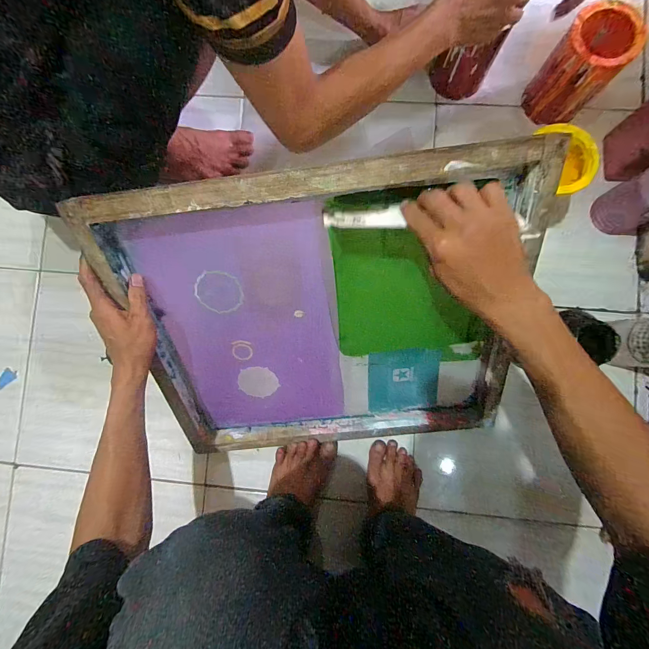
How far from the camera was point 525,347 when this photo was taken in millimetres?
285

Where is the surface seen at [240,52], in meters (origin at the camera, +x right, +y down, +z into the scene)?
(-0.085, -0.276, 0.311)

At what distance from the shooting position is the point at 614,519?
27.3cm

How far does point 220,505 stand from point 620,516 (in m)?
0.586

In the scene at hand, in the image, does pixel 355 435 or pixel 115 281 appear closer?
pixel 115 281

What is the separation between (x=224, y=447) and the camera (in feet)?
1.865

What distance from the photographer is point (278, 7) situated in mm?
288

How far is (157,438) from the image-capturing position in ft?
1.957

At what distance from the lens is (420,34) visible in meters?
0.403

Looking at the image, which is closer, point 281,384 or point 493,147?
point 493,147

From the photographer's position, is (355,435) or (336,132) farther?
(355,435)

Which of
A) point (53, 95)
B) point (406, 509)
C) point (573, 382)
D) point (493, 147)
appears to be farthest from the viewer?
point (406, 509)

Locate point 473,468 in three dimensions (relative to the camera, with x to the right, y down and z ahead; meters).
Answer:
(0.289, 0.280, 0.597)

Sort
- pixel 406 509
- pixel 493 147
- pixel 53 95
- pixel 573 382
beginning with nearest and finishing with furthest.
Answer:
1. pixel 573 382
2. pixel 493 147
3. pixel 53 95
4. pixel 406 509

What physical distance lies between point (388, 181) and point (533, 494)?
1.964 ft

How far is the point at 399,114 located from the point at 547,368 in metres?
0.595

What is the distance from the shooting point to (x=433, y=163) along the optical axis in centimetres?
32.3

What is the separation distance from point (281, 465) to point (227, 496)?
0.130 metres

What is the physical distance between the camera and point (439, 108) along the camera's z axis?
62.0 centimetres

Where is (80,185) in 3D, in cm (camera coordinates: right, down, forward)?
(-33.0, -18.8, 41.5)

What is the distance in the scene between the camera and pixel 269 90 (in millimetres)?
362

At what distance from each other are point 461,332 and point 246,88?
17.11 inches

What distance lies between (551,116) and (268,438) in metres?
0.793
